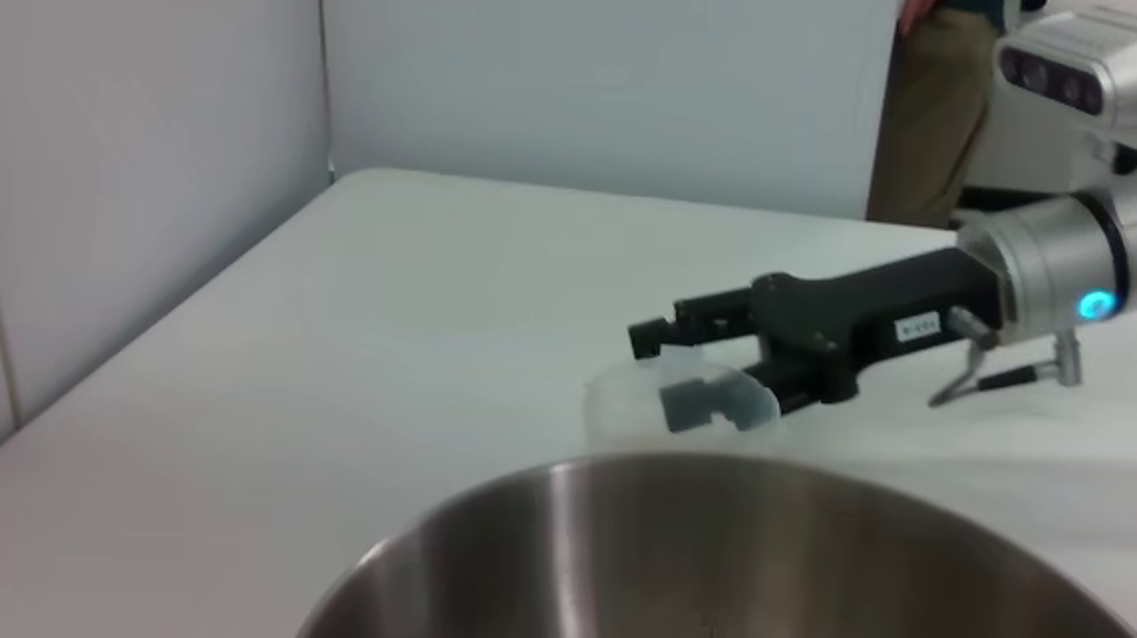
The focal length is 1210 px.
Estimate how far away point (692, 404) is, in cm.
46.0
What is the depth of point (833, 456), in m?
0.543
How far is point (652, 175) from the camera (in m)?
0.841
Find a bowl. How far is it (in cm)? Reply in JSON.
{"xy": [621, 611], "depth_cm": 37.3}
